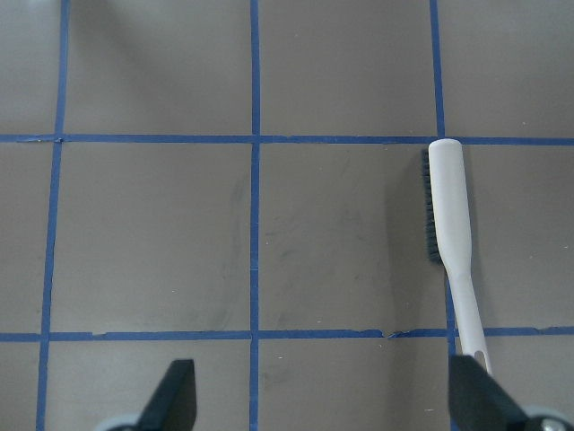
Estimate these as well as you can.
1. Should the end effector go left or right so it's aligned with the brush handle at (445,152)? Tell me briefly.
To grasp the brush handle at (445,152), the jaws have to slide right.
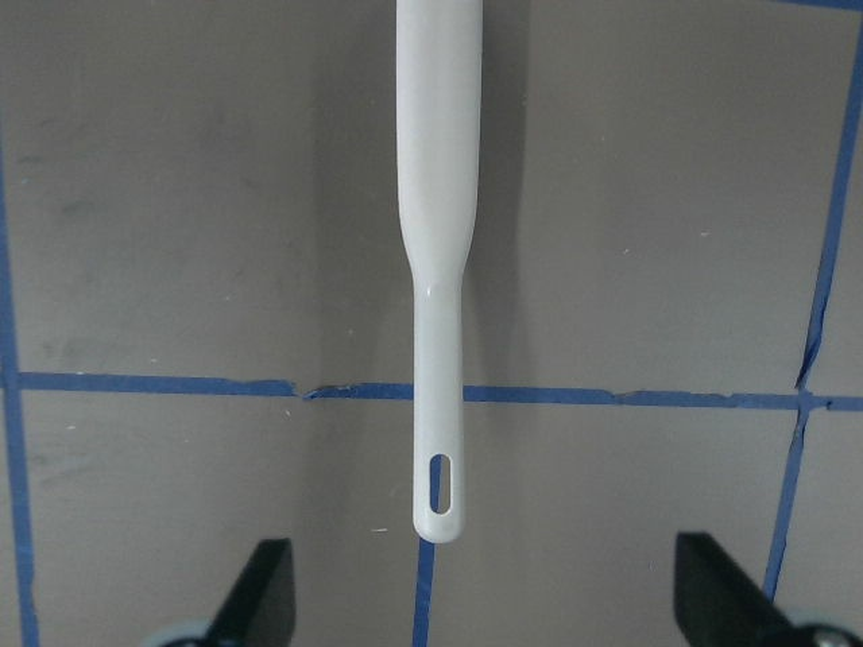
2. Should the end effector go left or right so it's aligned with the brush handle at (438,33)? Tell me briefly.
To grasp the brush handle at (438,33), the jaws have to slide left.
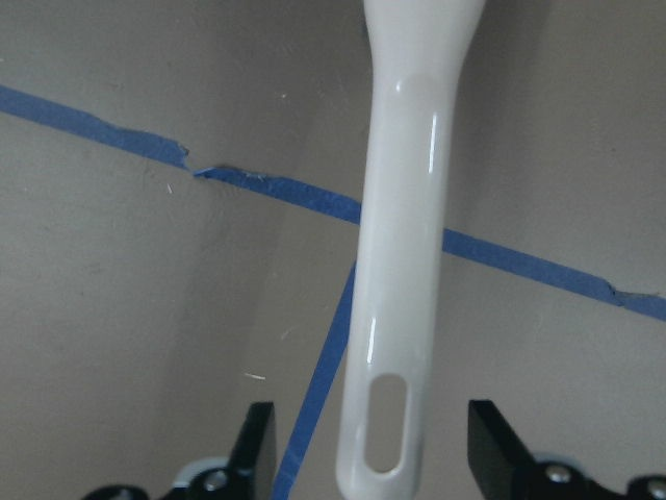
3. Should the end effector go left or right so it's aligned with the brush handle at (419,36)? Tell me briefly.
To grasp the brush handle at (419,36), the jaws have to slide right.
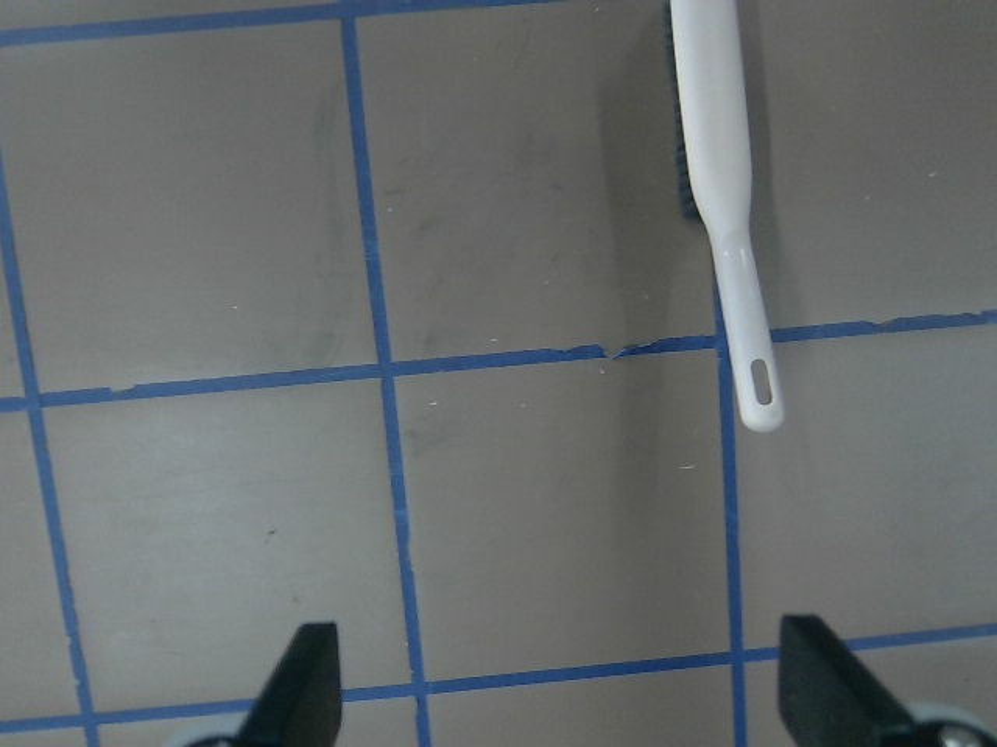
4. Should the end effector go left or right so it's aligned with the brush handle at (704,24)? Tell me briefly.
To grasp the brush handle at (704,24), the jaws have to slide right.
